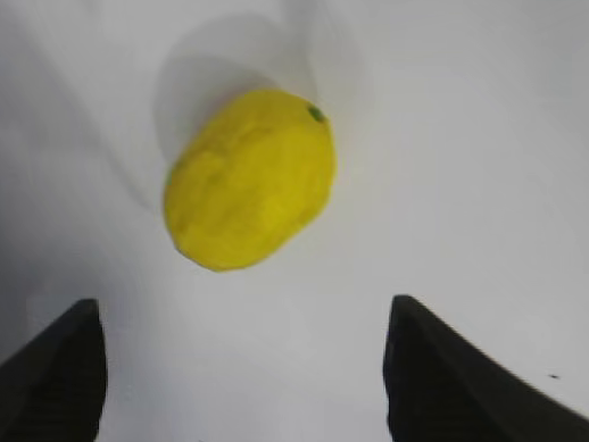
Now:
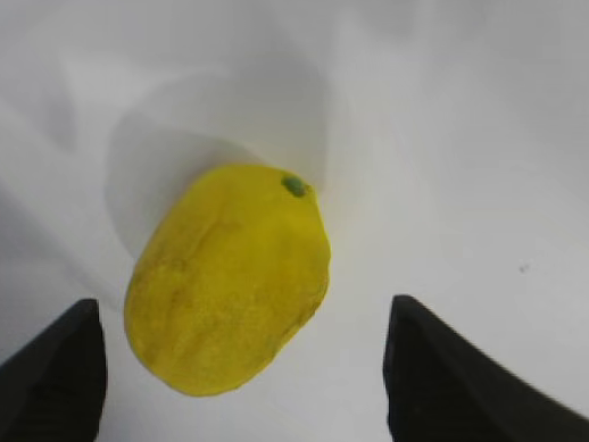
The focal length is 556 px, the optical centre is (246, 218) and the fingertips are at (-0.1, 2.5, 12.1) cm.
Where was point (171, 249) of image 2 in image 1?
[214, 141]
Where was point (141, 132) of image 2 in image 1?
[191, 56]
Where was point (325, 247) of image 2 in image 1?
[332, 163]
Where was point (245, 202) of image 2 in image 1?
[277, 115]
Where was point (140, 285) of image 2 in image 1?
[182, 170]
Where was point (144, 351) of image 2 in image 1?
[178, 221]
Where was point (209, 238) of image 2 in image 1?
[246, 137]
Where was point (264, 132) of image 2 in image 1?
[294, 71]
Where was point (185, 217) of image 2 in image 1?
[227, 120]
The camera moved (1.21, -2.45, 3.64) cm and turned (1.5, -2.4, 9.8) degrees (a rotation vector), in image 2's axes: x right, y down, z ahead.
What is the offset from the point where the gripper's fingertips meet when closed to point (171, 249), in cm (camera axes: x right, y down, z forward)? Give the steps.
Same point in image 1: (214, 141)
Lens distortion: small
With the camera's turn undone = (214, 141) rotated by (-1.5, 2.4, -9.8) degrees = (226, 160)
Disparity in y = 160 - 249 = -89 px
Pixels from centre = 160 - 218 = -58 px
Depth = (focal length · move down - pixels from centre · move ahead) / disparity = (556 · (-2.45) - (-58) · 3.64) / (-89) = (-1362.2 - (-211.12)) / (-89) = -1151.08 / (-89) = 12.9 cm
Right of the camera = (x - centre x) · depth / focal length = (171 - 246) · 12.9 / 556 = -1.7 cm
Down from the camera = (y - centre y) · depth / focal length = (249 - 218) · 12.9 / 556 = 0.7 cm
Offset = (right, down, depth) - fingertips = (-1.7, 0.7, 12.9) - (-0.1, 2.5, 12.1) = (-1.6, -1.8, 0.8) cm
Is that point where the fingertips would close? no
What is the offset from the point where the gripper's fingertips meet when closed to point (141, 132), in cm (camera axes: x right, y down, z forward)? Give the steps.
Same point in image 1: (191, 56)
Lens distortion: small
With the camera's turn undone = (191, 56) rotated by (-1.5, 2.4, -9.8) degrees = (189, 82)
Disparity in y = 82 - 132 = -50 px
Pixels from centre = 82 - 218 = -136 px
Depth = (focal length · move down - pixels from centre · move ahead) / disparity = (556 · (-2.45) - (-136) · 3.64) / (-50) = (-1362.2 - (-495.04)) / (-50) = -867.16 / (-50) = 17.3 cm
Right of the camera = (x - centre x) · depth / focal length = (141 - 246) · 17.3 / 556 = -3.3 cm
Down from the camera = (y - centre y) · depth / focal length = (132 - 218) · 17.3 / 556 = -2.7 cm
Offset = (right, down, depth) - fingertips = (-3.3, -2.7, 17.3) - (-0.1, 2.5, 12.1) = (-3.2, -5.2, 5.2) cm
Is that point where the fingertips would close? no
